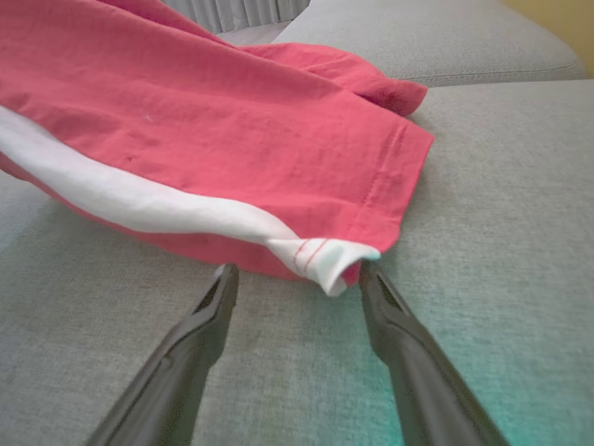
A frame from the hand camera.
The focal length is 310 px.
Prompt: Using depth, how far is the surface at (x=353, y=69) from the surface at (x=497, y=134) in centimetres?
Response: 10.1

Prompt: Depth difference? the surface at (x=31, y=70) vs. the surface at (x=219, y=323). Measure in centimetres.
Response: 6.6

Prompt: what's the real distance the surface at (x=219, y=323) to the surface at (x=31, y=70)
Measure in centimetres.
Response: 16.5

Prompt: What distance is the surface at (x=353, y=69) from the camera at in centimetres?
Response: 21.0

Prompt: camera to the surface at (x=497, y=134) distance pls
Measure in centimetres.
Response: 19.3

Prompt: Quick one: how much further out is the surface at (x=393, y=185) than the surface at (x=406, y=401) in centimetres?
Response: 7.7

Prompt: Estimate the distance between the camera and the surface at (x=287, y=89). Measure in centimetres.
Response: 17.4

